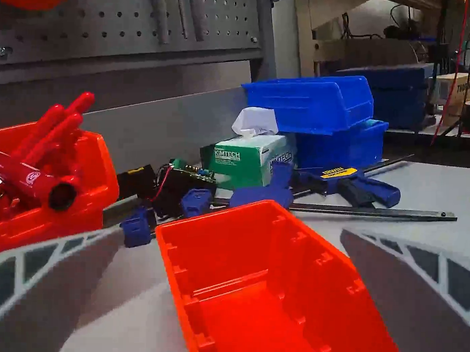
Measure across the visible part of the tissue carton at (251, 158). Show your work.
Actual span ≈ 14.0 cm
Opposite edges: (208, 165), (293, 152)
Apparent span = √((293 − 208)² + (165 − 152)²) = 86 px
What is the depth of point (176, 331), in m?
0.241
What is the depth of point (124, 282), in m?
0.308
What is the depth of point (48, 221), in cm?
19.9
